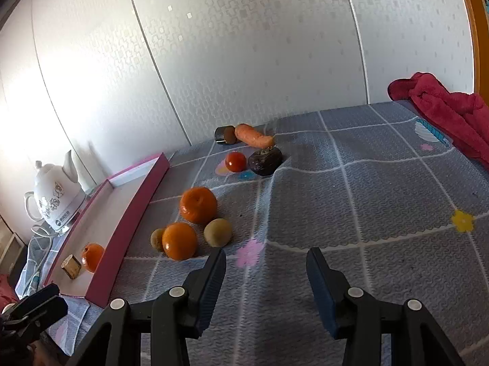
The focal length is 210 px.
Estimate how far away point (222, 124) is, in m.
0.406
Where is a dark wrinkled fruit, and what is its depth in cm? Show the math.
Location: (265, 161)
Endpoints: (254, 173), (276, 147)
Span in pixels = sqrt((276 - 254)^2 + (173 - 147)^2) = 34 px
Actual span ≈ 4.3 cm
Depth = focal length * actual span / span in pixels = 210 * 4.3 / 34 = 26.6 cm
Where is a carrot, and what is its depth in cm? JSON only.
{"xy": [253, 136], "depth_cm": 30.9}
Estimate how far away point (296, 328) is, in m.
0.114
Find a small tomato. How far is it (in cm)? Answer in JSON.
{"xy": [235, 162], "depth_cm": 27.0}
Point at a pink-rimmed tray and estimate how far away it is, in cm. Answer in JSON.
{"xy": [134, 197], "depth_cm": 25.4}
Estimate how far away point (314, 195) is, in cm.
20.5
